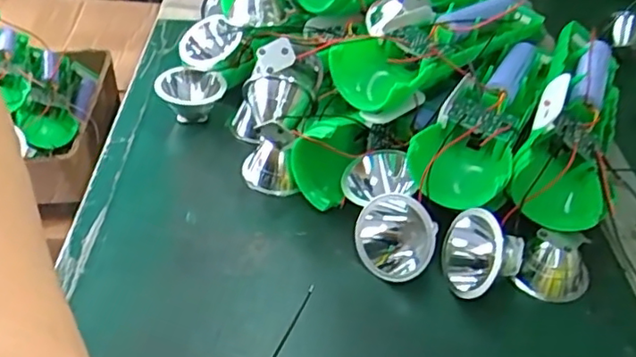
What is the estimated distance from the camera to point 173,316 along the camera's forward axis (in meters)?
0.289

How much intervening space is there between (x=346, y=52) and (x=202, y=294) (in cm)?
15.6

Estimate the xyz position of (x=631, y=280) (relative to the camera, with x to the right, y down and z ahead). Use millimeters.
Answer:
(165, 54, 325)

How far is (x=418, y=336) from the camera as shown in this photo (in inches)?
11.51

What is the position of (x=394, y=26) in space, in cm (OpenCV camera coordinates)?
(4.5, -9.0, 36.3)

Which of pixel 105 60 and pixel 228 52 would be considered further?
pixel 105 60

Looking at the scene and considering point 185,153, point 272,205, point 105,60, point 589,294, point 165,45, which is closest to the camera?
point 589,294

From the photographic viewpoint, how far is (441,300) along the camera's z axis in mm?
310

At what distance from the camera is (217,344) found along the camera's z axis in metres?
0.280

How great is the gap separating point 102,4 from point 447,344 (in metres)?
0.874

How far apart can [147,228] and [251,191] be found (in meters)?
0.064

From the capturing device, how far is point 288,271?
1.040ft

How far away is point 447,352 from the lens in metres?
0.286

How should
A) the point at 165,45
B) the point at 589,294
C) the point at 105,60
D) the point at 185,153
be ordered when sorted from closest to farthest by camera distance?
the point at 589,294 < the point at 185,153 < the point at 165,45 < the point at 105,60

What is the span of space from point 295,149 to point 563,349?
174 mm

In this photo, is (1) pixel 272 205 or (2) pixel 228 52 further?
(2) pixel 228 52

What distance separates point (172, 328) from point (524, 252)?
181 mm

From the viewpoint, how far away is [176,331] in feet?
0.928

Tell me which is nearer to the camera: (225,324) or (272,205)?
(225,324)

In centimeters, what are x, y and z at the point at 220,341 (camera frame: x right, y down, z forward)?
(-4.5, 7.4, 28.1)

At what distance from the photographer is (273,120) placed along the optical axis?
1.099 ft

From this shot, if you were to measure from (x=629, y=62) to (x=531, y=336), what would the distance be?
0.317m

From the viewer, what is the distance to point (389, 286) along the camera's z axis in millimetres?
314
